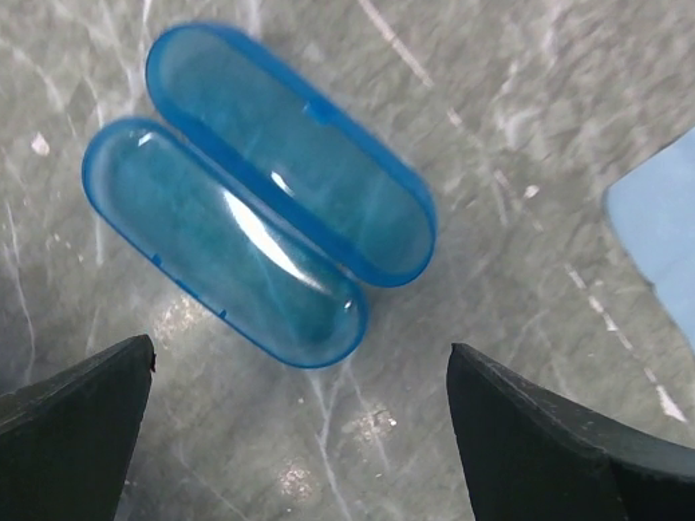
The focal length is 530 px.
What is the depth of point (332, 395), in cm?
27.8
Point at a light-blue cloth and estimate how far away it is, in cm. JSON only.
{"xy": [678, 210], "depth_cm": 27.9}
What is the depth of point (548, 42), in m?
0.276
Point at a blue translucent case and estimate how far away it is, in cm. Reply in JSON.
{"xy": [268, 197], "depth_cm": 27.4}
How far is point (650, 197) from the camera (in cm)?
27.8
